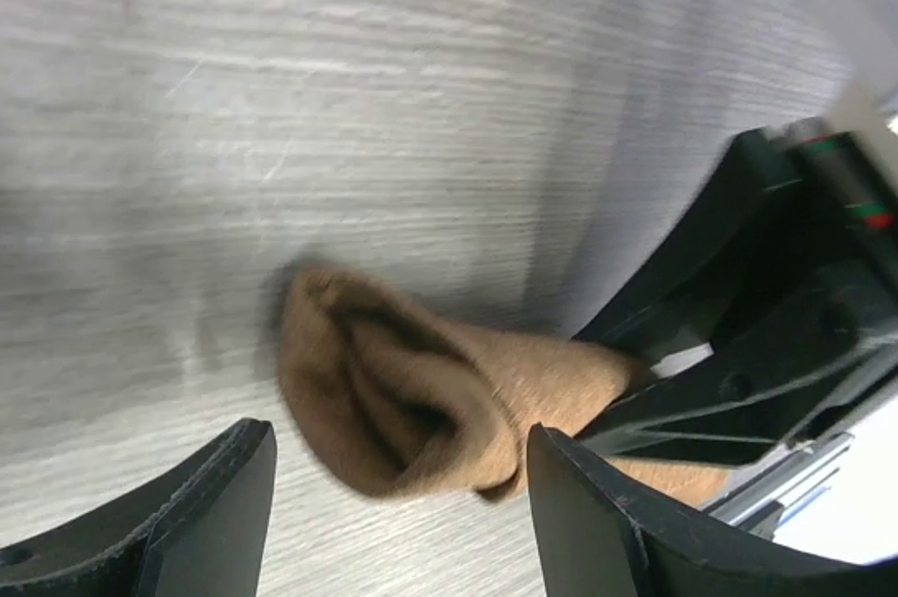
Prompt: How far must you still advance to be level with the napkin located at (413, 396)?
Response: 17 millimeters.

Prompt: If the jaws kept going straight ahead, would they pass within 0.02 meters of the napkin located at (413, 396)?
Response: Yep.

